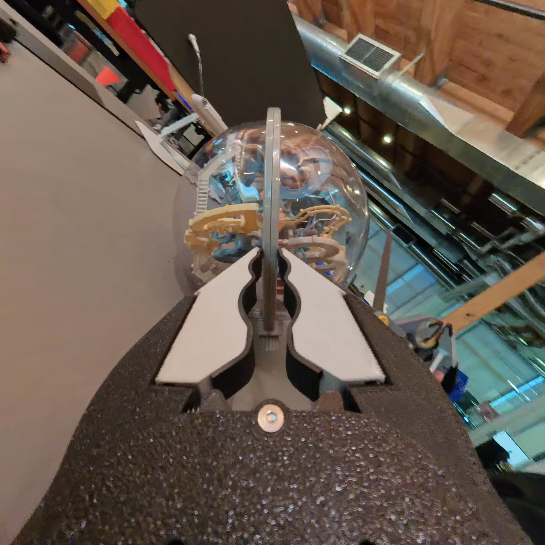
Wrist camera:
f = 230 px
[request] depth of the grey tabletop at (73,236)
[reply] 16.3 cm
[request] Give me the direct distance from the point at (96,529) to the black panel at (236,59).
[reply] 62.4 cm
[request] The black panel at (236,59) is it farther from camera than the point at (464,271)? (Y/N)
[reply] N
